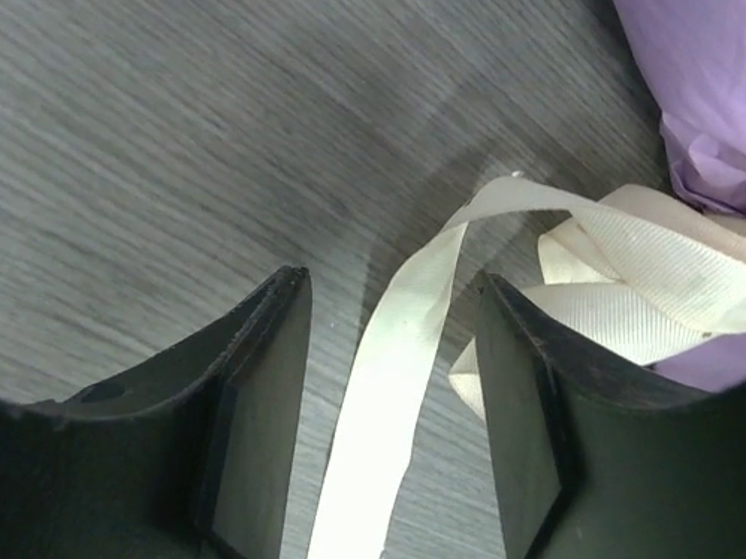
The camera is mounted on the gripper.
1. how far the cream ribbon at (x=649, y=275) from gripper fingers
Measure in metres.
0.062
